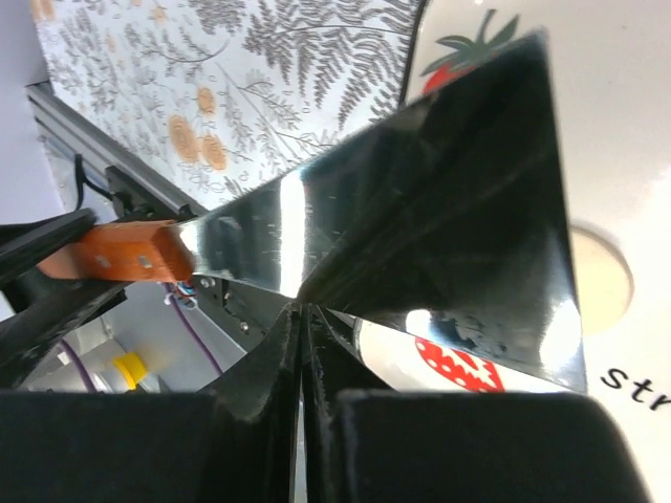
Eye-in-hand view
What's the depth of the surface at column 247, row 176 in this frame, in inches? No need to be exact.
roughly 13 inches
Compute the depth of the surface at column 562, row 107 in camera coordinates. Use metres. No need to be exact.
roughly 0.17 metres
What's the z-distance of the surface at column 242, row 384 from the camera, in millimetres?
roughly 80 millimetres
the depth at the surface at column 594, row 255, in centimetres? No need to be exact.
roughly 19 centimetres
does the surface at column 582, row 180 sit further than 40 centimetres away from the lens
no
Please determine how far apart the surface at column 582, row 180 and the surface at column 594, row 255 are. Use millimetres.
roughly 32 millimetres
